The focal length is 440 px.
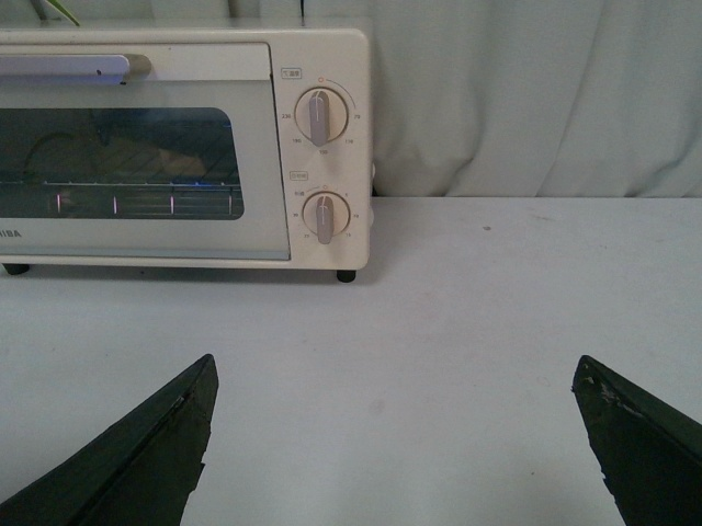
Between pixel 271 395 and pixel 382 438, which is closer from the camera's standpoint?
pixel 382 438

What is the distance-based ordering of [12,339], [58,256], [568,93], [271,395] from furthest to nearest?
1. [568,93]
2. [58,256]
3. [12,339]
4. [271,395]

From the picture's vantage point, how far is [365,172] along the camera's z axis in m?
0.312

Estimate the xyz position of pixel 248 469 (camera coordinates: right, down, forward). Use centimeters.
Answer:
(-5.7, 11.1, 23.8)

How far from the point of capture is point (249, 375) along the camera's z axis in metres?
0.298

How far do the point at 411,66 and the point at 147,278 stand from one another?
34.0cm

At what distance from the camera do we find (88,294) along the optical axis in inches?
14.86

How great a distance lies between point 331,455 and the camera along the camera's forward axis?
246mm

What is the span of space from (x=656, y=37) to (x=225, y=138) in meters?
0.435

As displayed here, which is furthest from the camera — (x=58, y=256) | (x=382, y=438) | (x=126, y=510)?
(x=58, y=256)

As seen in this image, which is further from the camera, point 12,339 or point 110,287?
point 110,287

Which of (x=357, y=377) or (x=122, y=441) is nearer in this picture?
(x=122, y=441)

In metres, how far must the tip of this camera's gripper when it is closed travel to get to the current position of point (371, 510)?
0.156

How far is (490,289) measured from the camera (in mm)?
383

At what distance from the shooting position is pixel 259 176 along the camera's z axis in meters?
0.320

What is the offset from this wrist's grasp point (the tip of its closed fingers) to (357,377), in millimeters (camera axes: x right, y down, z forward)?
(-4, 52, 196)

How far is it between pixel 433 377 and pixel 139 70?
275 mm

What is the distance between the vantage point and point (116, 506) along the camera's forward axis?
0.064 m

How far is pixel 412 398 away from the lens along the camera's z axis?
0.280 meters

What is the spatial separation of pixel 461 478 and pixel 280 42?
27.7 centimetres

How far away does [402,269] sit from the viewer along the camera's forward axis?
16.20 inches

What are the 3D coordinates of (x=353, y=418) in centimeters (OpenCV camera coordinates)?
(0.1, 9.2, 26.8)

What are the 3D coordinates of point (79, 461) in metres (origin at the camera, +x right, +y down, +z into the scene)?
(-0.042, 0.030, 0.066)

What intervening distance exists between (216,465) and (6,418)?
14.3cm

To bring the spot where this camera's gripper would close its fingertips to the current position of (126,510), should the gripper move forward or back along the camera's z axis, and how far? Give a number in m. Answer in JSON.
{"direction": "back", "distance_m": 0.034}

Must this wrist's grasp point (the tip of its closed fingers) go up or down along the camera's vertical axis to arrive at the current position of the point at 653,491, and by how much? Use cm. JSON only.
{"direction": "down", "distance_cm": 1.7}

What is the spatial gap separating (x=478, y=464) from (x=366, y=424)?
0.219 feet
